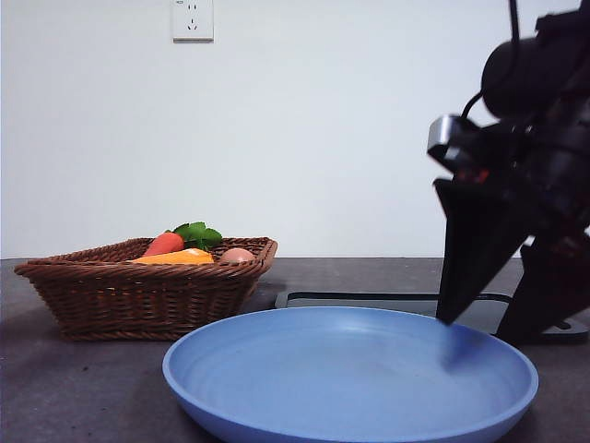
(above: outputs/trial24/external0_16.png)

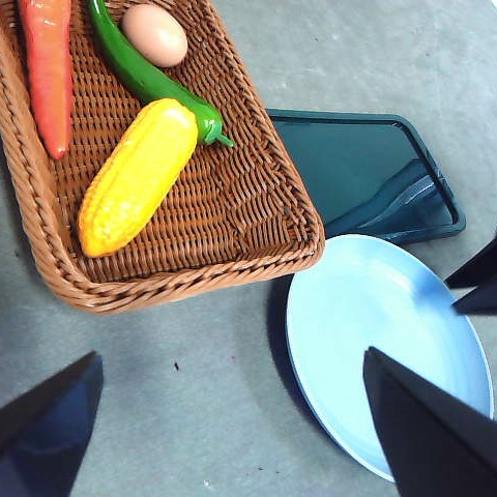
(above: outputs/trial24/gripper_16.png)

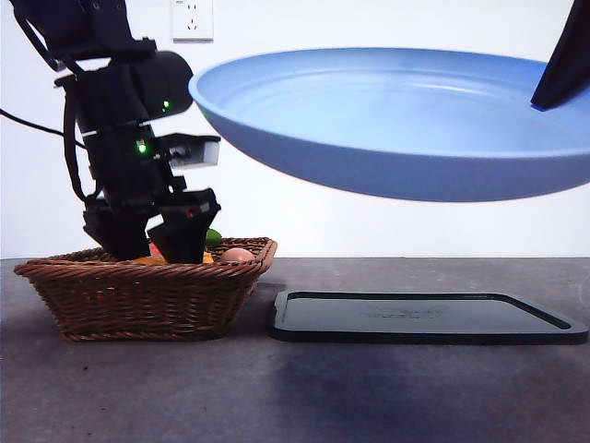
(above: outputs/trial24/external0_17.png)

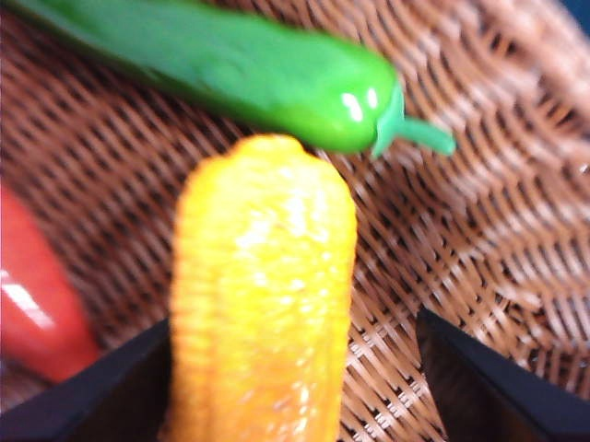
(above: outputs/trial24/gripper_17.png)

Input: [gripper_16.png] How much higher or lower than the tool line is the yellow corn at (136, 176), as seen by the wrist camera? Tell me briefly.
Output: Shift 9 millimetres up to line up.
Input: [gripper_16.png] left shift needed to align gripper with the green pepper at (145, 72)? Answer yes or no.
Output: yes
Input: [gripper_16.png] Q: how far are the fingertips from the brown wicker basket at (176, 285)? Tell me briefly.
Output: roughly 149 millimetres
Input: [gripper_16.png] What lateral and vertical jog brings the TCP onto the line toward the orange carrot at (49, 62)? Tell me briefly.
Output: Go 129 millimetres left and 77 millimetres up.
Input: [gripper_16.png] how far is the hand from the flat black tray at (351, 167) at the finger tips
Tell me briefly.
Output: I'd put it at 412 millimetres.
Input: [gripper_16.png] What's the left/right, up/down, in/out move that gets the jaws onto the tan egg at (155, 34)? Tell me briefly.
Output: Estimate: 67 millimetres left, 101 millimetres up and 326 millimetres forward.
